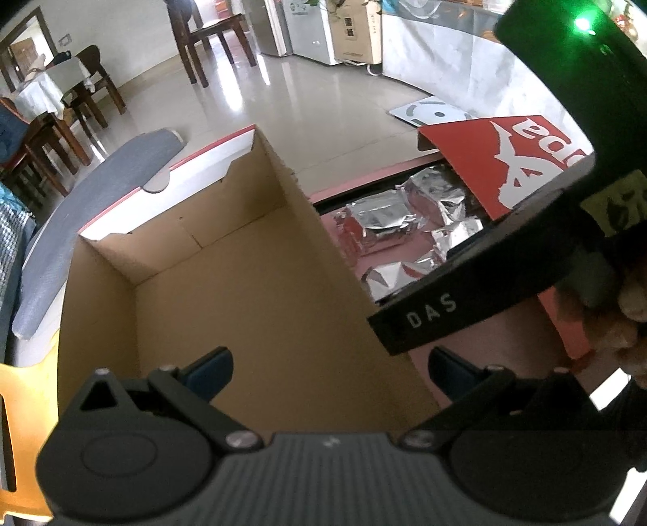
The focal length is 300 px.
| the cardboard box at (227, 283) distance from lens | 31.2 cm. |
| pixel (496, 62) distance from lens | 63.3 cm. |
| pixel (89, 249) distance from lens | 25.8 cm. |
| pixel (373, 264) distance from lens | 29.2 cm. |
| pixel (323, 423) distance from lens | 22.2 cm. |
